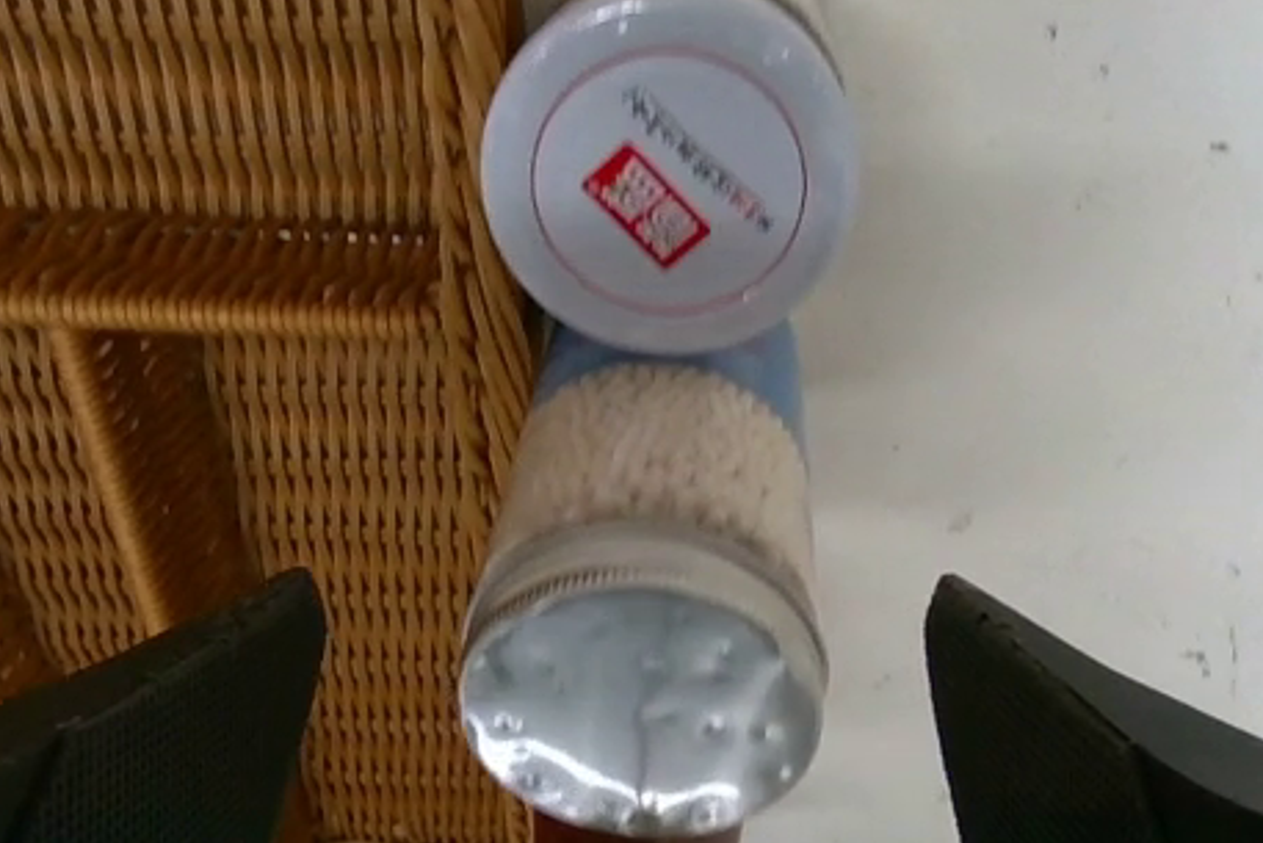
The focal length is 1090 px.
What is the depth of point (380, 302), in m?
0.23
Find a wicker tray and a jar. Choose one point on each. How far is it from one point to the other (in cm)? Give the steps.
Wicker tray: at (153, 324), depth ≈ 23.2 cm
Jar: at (670, 142), depth ≈ 17.1 cm
Gap across the image ≈ 11.3 cm
Depth gap = 23.2 - 17.1 = 6.1 cm
Straight-line distance = sqrt(gap across the image^2 + depth gap^2) = sqrt(11.3^2 + 6.1^2) = 12.8 cm
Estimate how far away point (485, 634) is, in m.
0.16
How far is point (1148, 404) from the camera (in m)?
0.30
